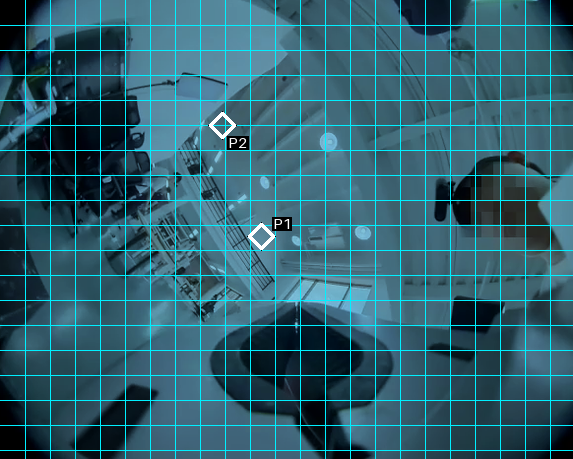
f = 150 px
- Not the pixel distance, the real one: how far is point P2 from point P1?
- 5.67m.
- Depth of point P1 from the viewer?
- 6.89m.
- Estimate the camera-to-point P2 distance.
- 5.91m.
